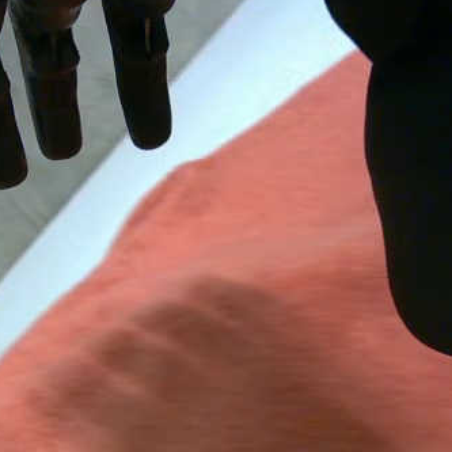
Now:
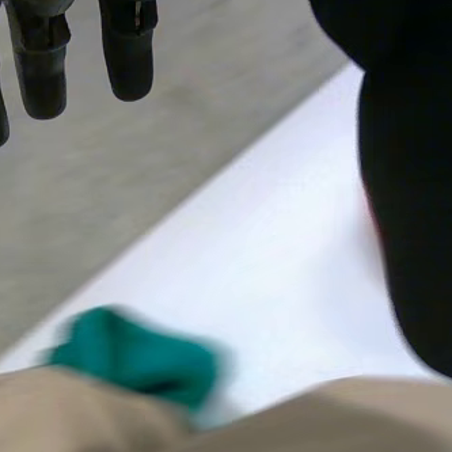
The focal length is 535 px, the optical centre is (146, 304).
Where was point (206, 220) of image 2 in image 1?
[42, 271]
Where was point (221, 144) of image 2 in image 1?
[49, 193]
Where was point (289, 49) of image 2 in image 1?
[97, 96]
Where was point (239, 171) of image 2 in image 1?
[69, 218]
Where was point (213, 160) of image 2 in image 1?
[44, 210]
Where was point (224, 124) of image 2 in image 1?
[48, 174]
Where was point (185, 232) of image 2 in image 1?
[24, 286]
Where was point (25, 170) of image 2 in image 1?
out of view
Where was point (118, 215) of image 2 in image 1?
out of view
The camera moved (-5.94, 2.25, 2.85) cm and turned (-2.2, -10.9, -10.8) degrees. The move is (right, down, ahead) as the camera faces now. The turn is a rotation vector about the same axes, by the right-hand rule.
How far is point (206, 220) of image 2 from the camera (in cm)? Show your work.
Match in image 1: (42, 271)
Lens distortion: small
Corrected for the turn = (42, 271) rotated by (2.2, 10.9, 10.8) degrees = (154, 242)
Parallax in x = 154 − 206 = -52 px
Pixels from centre = 154 − 146 = 8 px
Depth = (focal length × move right − pixels from centre × move ahead) / parallax = (535 × (-5.94) − 8 × 2.85) / (-52) = (-3177.9 − 22.8) / (-52) = -3200.7 / (-52) = 61.6 cm
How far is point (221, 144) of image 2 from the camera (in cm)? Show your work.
Match in image 1: (49, 193)
Lens distortion: small
Corrected for the turn = (49, 193) rotated by (2.2, 10.9, 10.8) degrees = (175, 166)
Parallax in x = 175 − 221 = -46 px
Pixels from centre = 175 − 146 = 29 px
Depth = (focal length × move right − pixels from centre × move ahead) / parallax = (535 × (-5.94) − 29 × 2.85) / (-46) = (-3177.9 − 82.65) / (-46) = -3260.55 / (-46) = 70.9 cm
